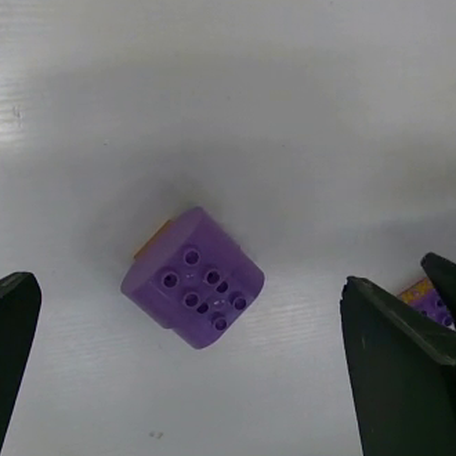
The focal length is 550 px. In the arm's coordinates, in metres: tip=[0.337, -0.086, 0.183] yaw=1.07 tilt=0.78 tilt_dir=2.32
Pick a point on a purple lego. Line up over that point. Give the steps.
Purple lego: pixel (192, 278)
Going straight down, the gripper lands at: (106, 213)
Gap right in the picture ≈ 0.038 m
Gap up in the picture ≈ -0.029 m
Picture right, in the arm's axes = (cos(yaw), sin(yaw)) = (cos(1.07), sin(1.07)) = (0.480, 0.877)
Picture up, in the arm's axes = (-sin(yaw), cos(yaw)) = (-0.877, 0.480)
Move = gap right × picture right + gap up × picture up = 0.038 × (0.480, 0.877) + (-0.029) × (-0.877, 0.480) = (0.044, 0.019) m
New position = tip + move = (0.337, -0.086) + (0.044, 0.019) = (0.381, -0.067) m
Distance to move = √(0.044² + 0.019²) = 0.048 m
Lined up before the move (within 0.02 m)? 0.048 ≥ 0.02, so no
